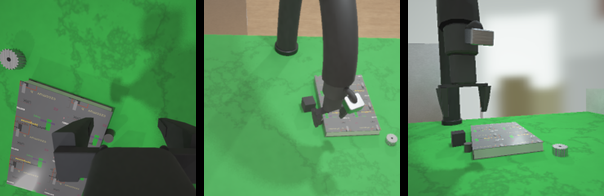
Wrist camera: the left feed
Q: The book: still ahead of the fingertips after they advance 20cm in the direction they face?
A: No.
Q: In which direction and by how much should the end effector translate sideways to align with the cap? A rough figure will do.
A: Best guess: 2cm to the left.
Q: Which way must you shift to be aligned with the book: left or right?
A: Left, no doubt.
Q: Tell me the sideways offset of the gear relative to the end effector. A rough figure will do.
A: Around 18cm to the left.
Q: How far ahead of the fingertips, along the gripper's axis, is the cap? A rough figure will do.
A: 9cm along the approach axis.
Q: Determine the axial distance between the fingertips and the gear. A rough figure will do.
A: That'd be 9cm.
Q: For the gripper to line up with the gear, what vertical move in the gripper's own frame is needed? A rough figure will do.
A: Roughly 7cm up.
